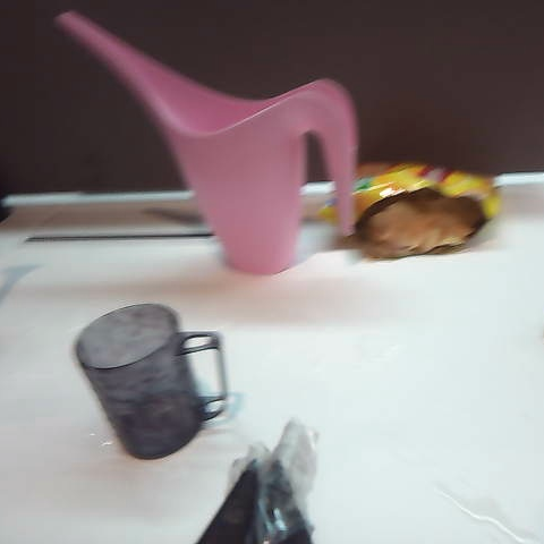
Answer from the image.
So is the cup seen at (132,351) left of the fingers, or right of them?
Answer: left
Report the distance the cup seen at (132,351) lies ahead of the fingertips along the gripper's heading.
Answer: 0.225 m
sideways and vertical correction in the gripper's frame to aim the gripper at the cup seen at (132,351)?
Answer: left by 0.128 m; down by 0.165 m
